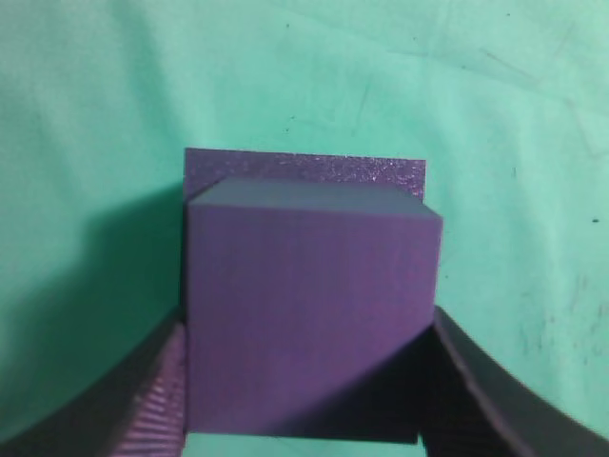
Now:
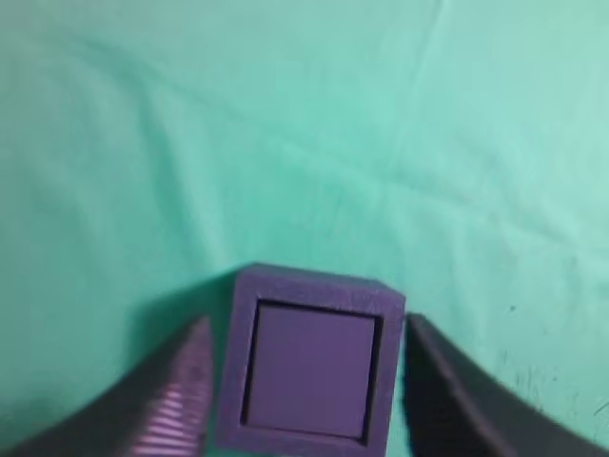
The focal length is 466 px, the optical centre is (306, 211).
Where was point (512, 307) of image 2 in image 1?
[594, 220]
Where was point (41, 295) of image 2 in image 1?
out of view
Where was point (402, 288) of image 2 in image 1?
[448, 199]
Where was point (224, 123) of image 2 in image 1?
out of view
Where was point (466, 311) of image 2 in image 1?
[533, 226]
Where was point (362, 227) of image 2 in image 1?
[395, 123]
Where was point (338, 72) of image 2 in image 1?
out of view
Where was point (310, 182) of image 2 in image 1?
[327, 67]
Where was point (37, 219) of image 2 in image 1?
out of view
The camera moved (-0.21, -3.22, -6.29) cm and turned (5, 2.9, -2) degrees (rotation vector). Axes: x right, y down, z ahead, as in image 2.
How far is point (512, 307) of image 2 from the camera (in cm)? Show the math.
Same point in image 1: (594, 220)
Lens distortion: small
Without the rotation = (594, 220) rotated by (-5, -2.9, 2) degrees = (563, 269)
Parallax in x = 563 − 512 = 51 px
Pixels from centre = 563 − 306 = 257 px
Depth = (focal length × move right − pixels from centre × move ahead) / parallax = (466 × (-0.21) − 257 × (-6.29)) / 51 = (-97.86 − (-1616.53)) / 51 = 1518.67 / 51 = 29.8 cm
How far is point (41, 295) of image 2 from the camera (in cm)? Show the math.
Same point in image 1: out of view, so can't triangulate
Depth by eye ≈ 29.6 cm
